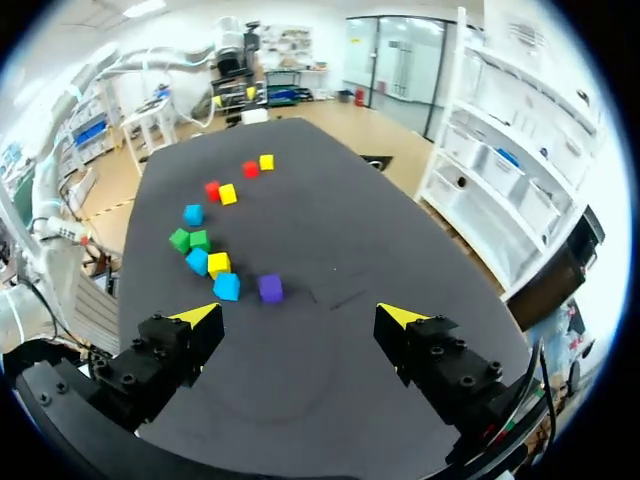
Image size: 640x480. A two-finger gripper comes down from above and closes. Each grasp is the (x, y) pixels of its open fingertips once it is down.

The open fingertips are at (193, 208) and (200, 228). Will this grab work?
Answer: Yes

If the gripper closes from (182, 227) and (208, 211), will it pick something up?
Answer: Yes

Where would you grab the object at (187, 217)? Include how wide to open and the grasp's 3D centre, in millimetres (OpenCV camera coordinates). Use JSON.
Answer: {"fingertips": [[182, 222], [207, 214]], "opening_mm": 56, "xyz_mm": [-227, -28, 393]}

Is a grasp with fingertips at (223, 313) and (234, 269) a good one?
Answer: No

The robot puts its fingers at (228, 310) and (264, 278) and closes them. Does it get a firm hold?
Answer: No

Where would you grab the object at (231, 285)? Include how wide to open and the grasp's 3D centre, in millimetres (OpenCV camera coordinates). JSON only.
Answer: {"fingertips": [[212, 289], [245, 291]], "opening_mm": 53, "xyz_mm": [-115, 87, 293]}

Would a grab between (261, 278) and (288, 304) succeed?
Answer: Yes

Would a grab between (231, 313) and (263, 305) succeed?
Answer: No

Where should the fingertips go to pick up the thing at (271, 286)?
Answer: [[254, 295], [288, 289]]

